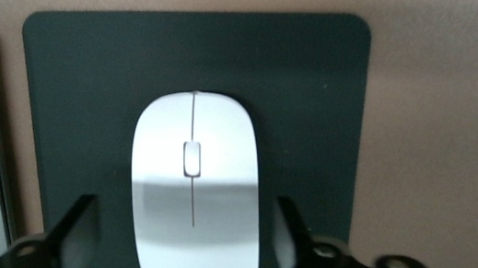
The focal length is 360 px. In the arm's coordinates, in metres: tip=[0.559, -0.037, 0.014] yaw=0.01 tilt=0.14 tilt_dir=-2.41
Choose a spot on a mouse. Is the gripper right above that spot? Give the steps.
Mouse: at (193, 192)
Spot straight below the gripper: (185, 220)
Offset right in the picture ~ 0.004 m
Offset up in the picture ~ 0.015 m
Picture right, in the arm's axes = (cos(yaw), sin(yaw)) = (cos(0.01), sin(0.01)) = (1.000, 0.010)
Picture up, in the arm's axes = (-sin(yaw), cos(yaw)) = (-0.010, 1.000)
Move = offset right * picture right + offset up * picture up = 0.004 * (1.000, 0.010) + 0.015 * (-0.010, 1.000) = (0.004, 0.015) m
Goal = tip + move = (0.559, -0.037) + (0.004, 0.015) = (0.563, -0.022) m
Distance to move = sqrt(0.004**2 + 0.015**2) = 0.016 m
Lined up (within 0.02 m)? 0.016 < 0.02, so yes
